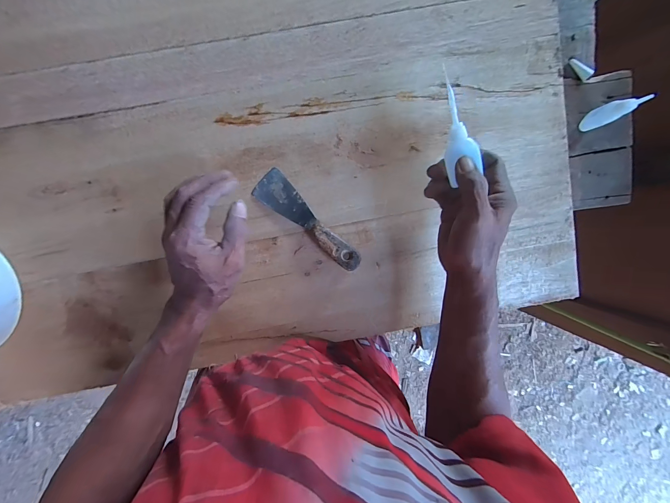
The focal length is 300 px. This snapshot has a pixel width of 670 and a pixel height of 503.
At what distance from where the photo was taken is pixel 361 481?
20.6 centimetres

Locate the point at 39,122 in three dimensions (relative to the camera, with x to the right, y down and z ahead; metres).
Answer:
(-0.365, -0.159, 0.372)

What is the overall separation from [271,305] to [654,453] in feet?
7.638

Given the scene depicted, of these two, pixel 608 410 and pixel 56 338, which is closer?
pixel 56 338

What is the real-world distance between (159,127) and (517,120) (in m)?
0.465

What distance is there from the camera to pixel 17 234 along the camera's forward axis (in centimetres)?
38.6

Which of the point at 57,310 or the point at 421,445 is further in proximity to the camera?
the point at 57,310

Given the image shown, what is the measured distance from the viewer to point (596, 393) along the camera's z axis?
58.64 inches

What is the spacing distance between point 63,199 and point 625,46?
1.395 m

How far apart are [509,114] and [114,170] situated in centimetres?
51.8

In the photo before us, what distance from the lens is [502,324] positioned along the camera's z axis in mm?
1405

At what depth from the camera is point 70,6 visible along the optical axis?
0.362 metres

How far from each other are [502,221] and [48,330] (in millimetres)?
580

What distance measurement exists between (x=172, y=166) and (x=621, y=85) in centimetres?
63.8

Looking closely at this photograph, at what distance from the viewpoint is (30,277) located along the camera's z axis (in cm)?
39.6

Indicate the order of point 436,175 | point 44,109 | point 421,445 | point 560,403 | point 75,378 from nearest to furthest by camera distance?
1. point 421,445
2. point 436,175
3. point 44,109
4. point 75,378
5. point 560,403

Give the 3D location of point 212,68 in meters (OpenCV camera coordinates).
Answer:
(-0.152, -0.228, 0.376)

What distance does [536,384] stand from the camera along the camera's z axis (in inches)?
56.87

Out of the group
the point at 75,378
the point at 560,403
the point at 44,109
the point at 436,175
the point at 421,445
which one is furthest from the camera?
the point at 560,403

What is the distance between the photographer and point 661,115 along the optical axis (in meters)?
0.802

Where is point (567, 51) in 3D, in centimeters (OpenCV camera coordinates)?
(33.6, -28.9, 43.5)

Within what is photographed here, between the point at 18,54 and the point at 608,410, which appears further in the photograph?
the point at 608,410

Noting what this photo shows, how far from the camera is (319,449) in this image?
8.77 inches
